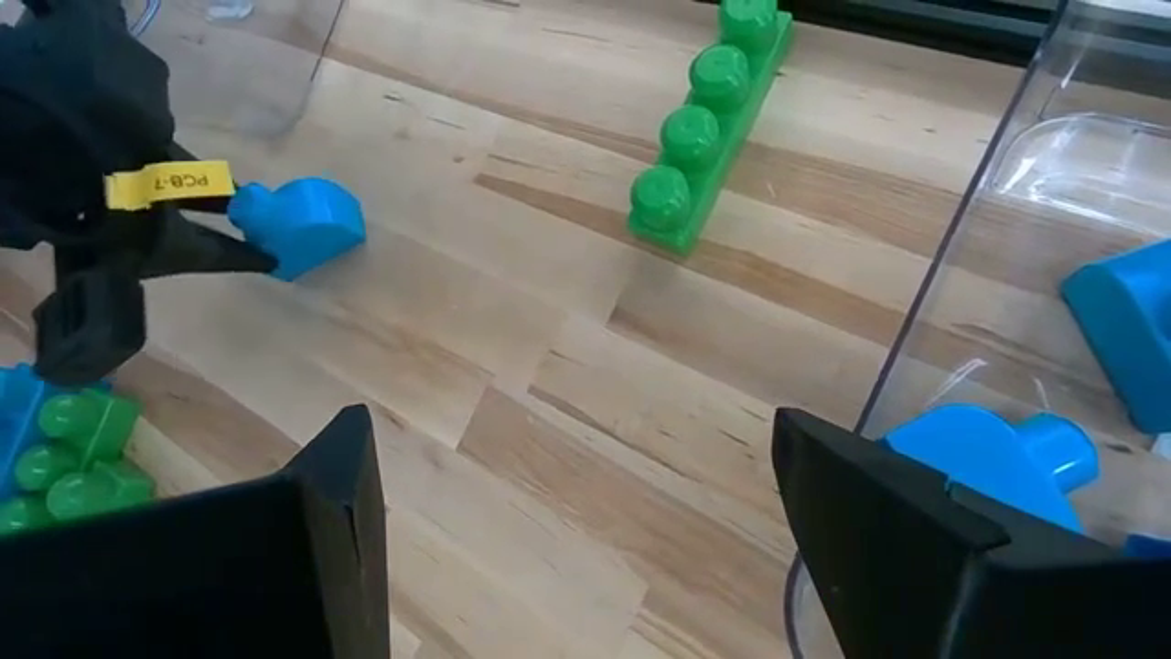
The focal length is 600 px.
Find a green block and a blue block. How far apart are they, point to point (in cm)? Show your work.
Green block: at (705, 130), depth ≈ 26.5 cm
Blue block: at (302, 222), depth ≈ 32.6 cm
Difference in the image plane ≈ 21.2 cm
Depth difference = 32.6 − 26.5 = 6.1 cm
Total distance = √(difference in the image plane² + depth difference²) = √(21.2² + 6.1²) = 22.1 cm
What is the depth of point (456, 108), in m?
0.358
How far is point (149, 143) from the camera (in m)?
0.258
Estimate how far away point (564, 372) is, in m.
0.300
